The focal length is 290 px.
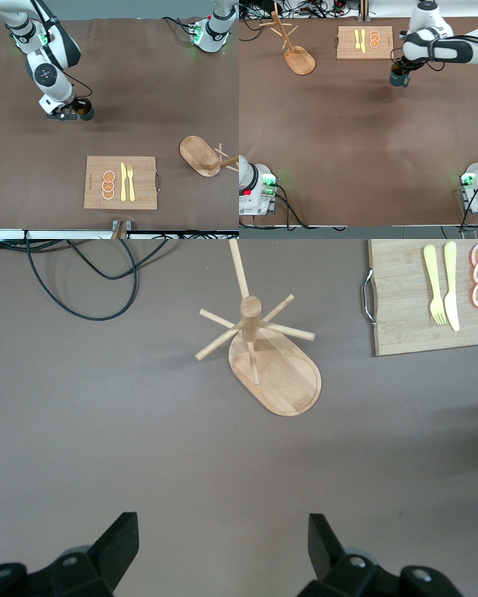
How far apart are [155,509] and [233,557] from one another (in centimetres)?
21.1

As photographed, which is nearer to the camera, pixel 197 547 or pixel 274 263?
pixel 274 263

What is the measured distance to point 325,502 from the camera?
64.8cm

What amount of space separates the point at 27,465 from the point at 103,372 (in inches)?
10.94

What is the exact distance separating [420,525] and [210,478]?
19.22 inches

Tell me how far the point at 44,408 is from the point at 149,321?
306 mm

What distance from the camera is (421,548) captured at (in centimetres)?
65.4

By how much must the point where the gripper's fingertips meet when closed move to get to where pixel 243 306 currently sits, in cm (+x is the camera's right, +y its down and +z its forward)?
(1.2, -19.3, 16.5)

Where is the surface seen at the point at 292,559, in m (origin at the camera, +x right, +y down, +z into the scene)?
(0.119, 0.318, 0.662)

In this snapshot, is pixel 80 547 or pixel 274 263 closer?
pixel 274 263

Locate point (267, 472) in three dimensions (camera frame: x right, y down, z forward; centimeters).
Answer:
(5.9, 11.5, 64.4)

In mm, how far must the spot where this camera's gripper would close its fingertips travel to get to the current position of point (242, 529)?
527

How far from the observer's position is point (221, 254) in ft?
1.974

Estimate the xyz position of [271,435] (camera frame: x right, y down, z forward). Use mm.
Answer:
(66, 31, 636)

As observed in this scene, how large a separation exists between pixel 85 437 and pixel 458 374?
0.827 meters

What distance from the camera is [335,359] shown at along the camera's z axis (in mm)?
618

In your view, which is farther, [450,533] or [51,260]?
[450,533]

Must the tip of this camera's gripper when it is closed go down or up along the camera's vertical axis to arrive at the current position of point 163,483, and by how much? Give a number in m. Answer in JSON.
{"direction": "down", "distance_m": 0.078}

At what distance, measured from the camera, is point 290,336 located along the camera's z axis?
2.015 ft

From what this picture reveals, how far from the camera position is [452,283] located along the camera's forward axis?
578mm

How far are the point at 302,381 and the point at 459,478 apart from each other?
0.415 metres

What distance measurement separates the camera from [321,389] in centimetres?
62.4

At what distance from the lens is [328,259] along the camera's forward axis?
598 millimetres

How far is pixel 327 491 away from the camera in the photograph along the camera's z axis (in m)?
0.645

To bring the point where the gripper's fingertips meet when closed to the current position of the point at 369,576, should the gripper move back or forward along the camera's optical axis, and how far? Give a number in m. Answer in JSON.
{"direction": "back", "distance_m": 0.067}
